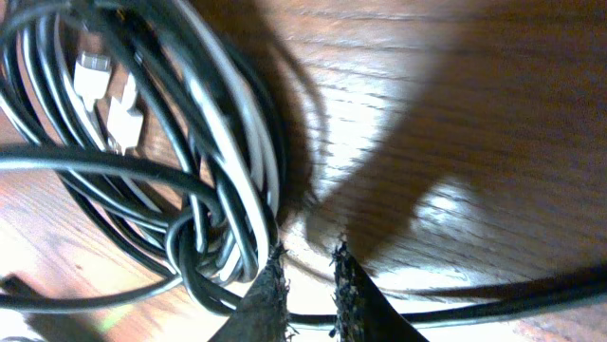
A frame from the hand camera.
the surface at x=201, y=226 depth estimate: 3.6 inches
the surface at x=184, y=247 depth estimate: 3.8 inches
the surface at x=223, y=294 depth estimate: 4.1 inches
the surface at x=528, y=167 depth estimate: 2.4 inches
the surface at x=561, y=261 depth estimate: 2.6 inches
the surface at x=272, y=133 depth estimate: 3.3 inches
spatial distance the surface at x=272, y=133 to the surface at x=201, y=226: 1.4 inches
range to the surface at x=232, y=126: 3.2 inches
